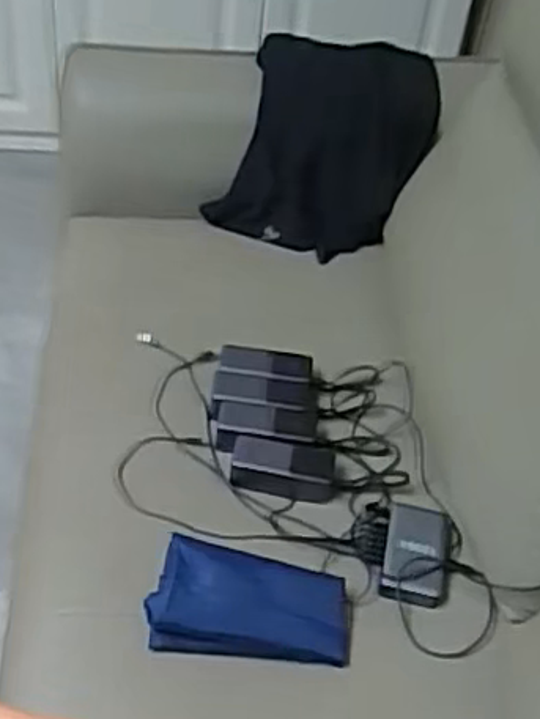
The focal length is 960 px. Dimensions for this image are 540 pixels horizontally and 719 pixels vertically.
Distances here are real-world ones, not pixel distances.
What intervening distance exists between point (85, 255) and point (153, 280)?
12.3 centimetres

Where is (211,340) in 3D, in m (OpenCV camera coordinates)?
(-0.100, -0.030, 1.627)

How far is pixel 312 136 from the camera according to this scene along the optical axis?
5.316 feet

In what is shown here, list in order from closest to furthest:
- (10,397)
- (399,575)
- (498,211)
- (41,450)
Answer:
(399,575) → (41,450) → (498,211) → (10,397)

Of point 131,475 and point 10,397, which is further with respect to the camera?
point 10,397

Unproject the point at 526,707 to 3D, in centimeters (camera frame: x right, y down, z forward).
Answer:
(28.7, 39.0, 107.4)

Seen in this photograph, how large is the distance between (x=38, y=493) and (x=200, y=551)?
301mm

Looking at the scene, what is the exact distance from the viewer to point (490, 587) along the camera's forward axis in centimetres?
116.2

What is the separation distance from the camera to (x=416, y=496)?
4.163 feet

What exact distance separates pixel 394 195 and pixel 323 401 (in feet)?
1.324

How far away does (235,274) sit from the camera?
164.3cm

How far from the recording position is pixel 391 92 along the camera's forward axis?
1.567 meters

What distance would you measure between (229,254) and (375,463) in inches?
20.15

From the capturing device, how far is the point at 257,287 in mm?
1631

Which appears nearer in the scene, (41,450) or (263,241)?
(41,450)

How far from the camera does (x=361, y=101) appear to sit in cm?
158.0

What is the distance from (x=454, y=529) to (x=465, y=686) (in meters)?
0.210

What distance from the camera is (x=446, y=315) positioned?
154.3 centimetres

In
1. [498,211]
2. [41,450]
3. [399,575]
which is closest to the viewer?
[399,575]

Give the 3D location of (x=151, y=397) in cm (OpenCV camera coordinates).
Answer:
(-16.7, 5.4, 135.2)

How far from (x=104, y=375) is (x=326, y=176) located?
1.693 ft

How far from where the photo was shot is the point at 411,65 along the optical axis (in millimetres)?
1555

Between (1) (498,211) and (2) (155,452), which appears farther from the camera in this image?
(1) (498,211)
